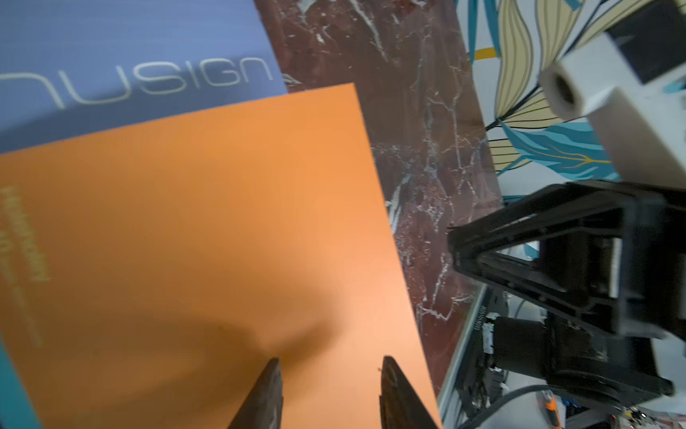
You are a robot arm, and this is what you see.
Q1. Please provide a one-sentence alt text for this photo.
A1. A robot's wrist camera looks down at an orange rectangular item and a blue item marked "nusign" on a reddish-brown marbled surface, with black and white robotic hardware at the right.

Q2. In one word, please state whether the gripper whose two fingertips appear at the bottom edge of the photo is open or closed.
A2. Open

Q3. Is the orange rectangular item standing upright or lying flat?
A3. Lying flat

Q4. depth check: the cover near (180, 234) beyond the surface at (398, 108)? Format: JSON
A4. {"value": false}

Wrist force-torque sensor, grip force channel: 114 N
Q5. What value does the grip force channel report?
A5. 114 N

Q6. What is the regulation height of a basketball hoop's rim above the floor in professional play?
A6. The rim is set at 10 feet, or about 3.05 metres, above the floor.

